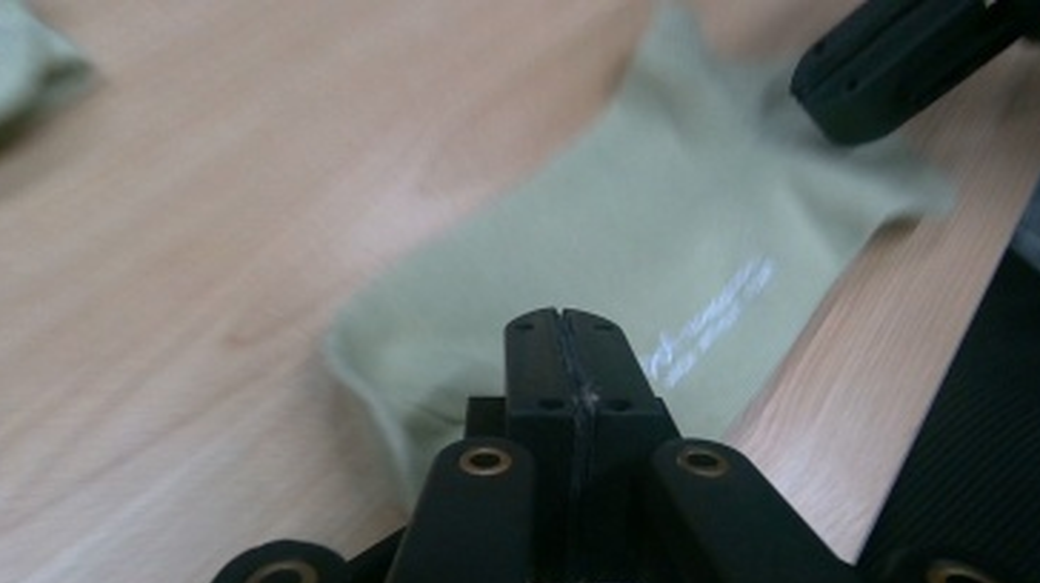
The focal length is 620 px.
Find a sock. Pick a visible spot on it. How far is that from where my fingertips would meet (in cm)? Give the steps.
Where the fingertips would meet: at (553, 384), depth: about 11.4 cm
Sock: at (638, 270), depth: about 15.1 cm
Forward = object depth - fingertip depth = 15.1 - 11.4 = 3.7 cm
Right of the fingertips: about 2.4 cm
Down from the fingertips: about -2.5 cm
Distance = sqrt(forward^2 + right^2 + down^2) = sqrt(3.7^2 + 2.4^2 + (-2.5)^2) = 5.1 cm
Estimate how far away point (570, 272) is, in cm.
14.8
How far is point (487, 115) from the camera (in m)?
0.171
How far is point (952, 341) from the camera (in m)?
0.156
